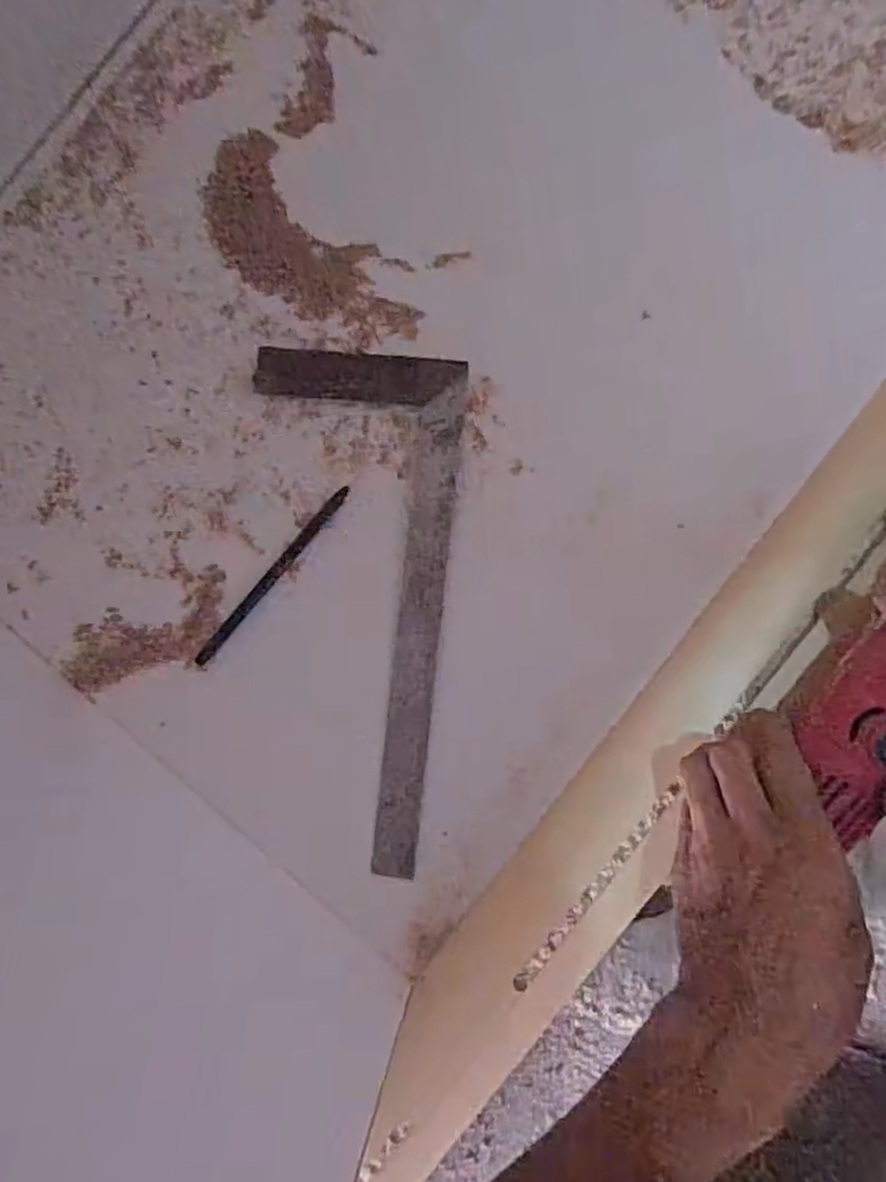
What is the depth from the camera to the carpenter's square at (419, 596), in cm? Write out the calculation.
Edge pixels: (413, 356), (376, 874)
Physical size parallel to the image plane ≈ 31.0 cm
Size in pixels = √((413 - 376)² + (874 - 356)²) = 519 px
Focal length ≈ 710 px
Distance = focal length × physical size / size in pixels = 710 × 31.0 / 519 = 42.4 cm
